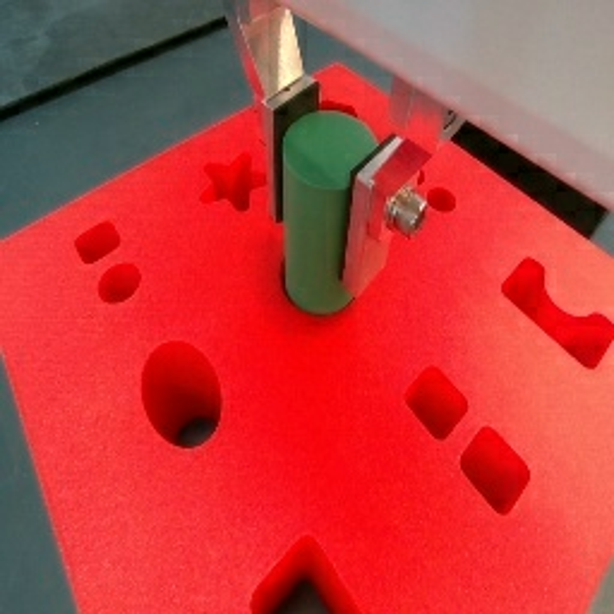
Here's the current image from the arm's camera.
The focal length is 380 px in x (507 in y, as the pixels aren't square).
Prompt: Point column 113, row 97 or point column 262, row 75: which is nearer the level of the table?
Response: point column 113, row 97

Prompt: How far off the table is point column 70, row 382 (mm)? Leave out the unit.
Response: 49

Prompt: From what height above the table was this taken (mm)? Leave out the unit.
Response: 171

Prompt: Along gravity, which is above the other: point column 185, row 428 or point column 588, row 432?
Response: point column 588, row 432

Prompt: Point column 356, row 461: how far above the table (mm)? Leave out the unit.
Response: 49

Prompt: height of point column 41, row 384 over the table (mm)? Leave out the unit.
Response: 49

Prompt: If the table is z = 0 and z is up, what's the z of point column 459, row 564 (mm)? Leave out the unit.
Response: 49

